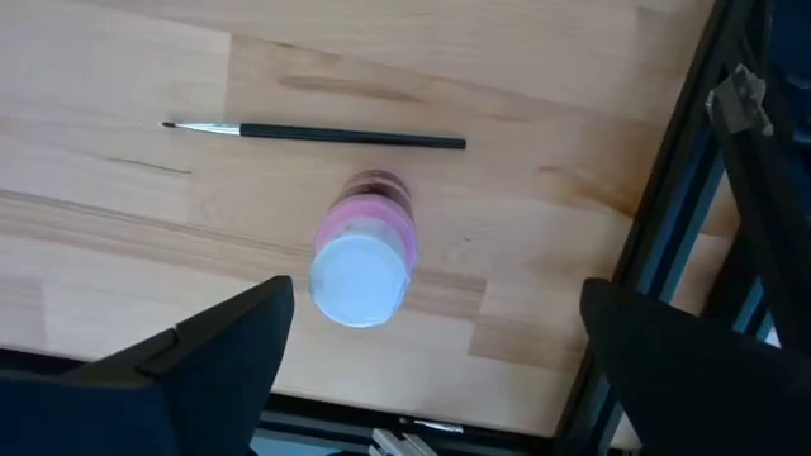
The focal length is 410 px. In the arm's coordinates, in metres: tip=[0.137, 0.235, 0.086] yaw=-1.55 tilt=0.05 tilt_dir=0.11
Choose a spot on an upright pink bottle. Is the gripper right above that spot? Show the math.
Upright pink bottle: pixel (361, 259)
Spot straight below the gripper: (426, 201)
Error right in the image ≈ -0.021 m
Error up in the image ≈ 0.009 m (as if seen from straight overhead; perspective puts the point's pixel below the landing spot)
Image right, in the arm's axes = (cos(yaw), sin(yaw)) = (cos(-1.55), sin(-1.55)) = (0.021, -1.000)
Image up, in the arm's axes = (-sin(yaw), cos(yaw)) = (1.000, 0.021)
Move = error right × image right + error up × image up = -0.021 × (0.021, -1.000) + 0.009 × (1.000, 0.021) = (0.009, 0.021) m
Goal = tip + move = (0.137, 0.235) + (0.009, 0.021) = (0.146, 0.256) m
Length of the move = √(0.009² + 0.021²) = 0.023 m
Lined up (within 0.02 m)? 0.023 ≥ 0.02, so no
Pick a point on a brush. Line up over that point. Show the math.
Brush: pixel (317, 133)
Spot straight below the gripper: (426, 201)
Error right in the image ≈ -0.051 m
Error up in the image ≈ 0.033 m
Image right, in the arm's axes = (cos(yaw), sin(yaw)) = (cos(-1.55), sin(-1.55)) = (0.021, -1.000)
Image up, in the arm's axes = (-sin(yaw), cos(yaw)) = (1.000, 0.021)
Move = error right × image right + error up × image up = -0.051 × (0.021, -1.000) + 0.033 × (1.000, 0.021) = (0.032, 0.052) m
Goal = tip + move = (0.137, 0.235) + (0.032, 0.052) = (0.169, 0.287) m
Length of the move = √(0.032² + 0.052²) = 0.061 m
Lined up already (within 0.02 m)? 0.061 ≥ 0.02, so no
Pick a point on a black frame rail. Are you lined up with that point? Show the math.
Black frame rail: pixel (686, 217)
Spot straight below the gripper: (426, 201)
Error right in the image ≈ 0.118 m
Error up in the image ≈ -0.002 m
Image right, in the arm's axes = (cos(yaw), sin(yaw)) = (cos(-1.55), sin(-1.55)) = (0.021, -1.000)
Image up, in the arm's axes = (-sin(yaw), cos(yaw)) = (1.000, 0.021)
Move = error right × image right + error up × image up = 0.118 × (0.021, -1.000) + (-0.002) × (1.000, 0.021) = (0.000, -0.118) m
Goal = tip + move = (0.137, 0.235) + (0.000, -0.118) = (0.137, 0.117) m
Length of the move = √(0.000² + (-0.118)²) = 0.118 m
Lined up (within 0.02 m)? 0.118 ≥ 0.02, so no
